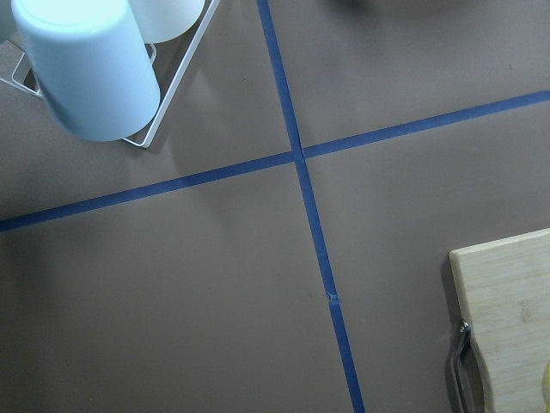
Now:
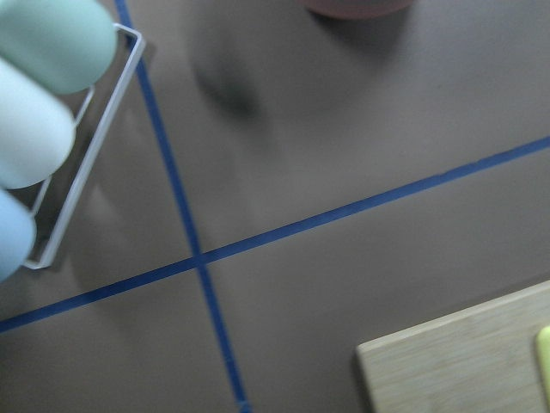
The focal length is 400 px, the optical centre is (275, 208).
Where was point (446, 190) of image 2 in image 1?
out of view
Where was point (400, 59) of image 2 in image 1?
out of view
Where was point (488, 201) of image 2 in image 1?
out of view
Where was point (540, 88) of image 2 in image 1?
out of view
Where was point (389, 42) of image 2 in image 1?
out of view
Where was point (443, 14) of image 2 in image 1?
out of view
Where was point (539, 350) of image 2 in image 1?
out of view
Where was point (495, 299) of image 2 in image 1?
out of view
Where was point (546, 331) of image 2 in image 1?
out of view
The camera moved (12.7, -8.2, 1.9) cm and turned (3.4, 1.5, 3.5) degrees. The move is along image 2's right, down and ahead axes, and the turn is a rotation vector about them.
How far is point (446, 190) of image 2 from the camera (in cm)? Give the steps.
Match in image 1: out of view, so can't triangulate
Estimated depth ≈ 36.8 cm
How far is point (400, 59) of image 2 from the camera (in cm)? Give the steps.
Match in image 1: out of view, so can't triangulate
Estimated depth ≈ 37.5 cm
